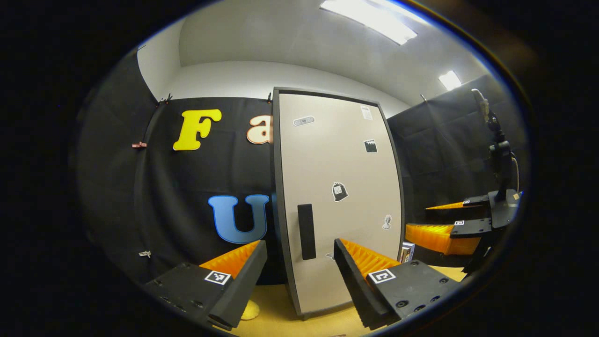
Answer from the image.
Question: What distance is there between the spot at (x=274, y=110) and the spot at (x=206, y=267)? Give it in cm. Round it.
Answer: Approximately 38 centimetres

Question: please estimate depth for the spot at (x=411, y=150)
Give it in cm. Round it.
Answer: Approximately 102 centimetres

Question: Find the depth of the spot at (x=274, y=110). Give it in cm. Round it.
Answer: Approximately 35 centimetres

